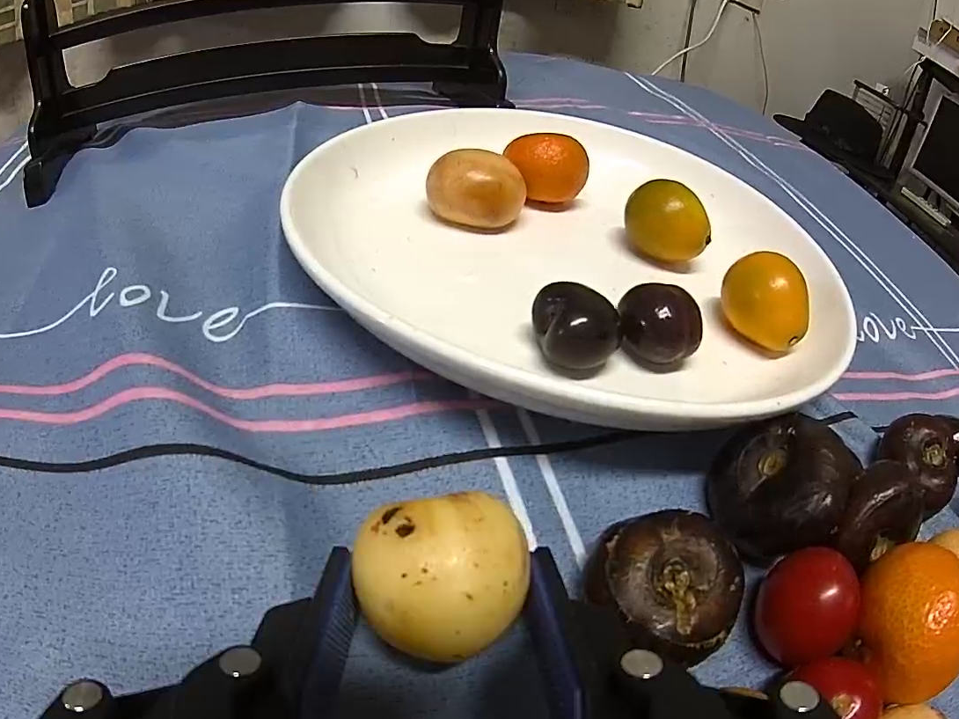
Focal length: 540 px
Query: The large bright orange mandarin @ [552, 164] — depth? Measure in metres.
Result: It's roughly 0.239 metres from the lens.
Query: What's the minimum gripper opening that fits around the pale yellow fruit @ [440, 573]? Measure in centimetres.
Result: Looks like 3.5 centimetres.
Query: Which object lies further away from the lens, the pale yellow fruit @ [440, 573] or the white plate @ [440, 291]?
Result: The white plate is further away.
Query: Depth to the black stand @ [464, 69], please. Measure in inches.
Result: I'd estimate 14.4 inches.
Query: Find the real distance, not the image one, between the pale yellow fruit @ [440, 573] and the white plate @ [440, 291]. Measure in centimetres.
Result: Estimated: 13.2 centimetres.
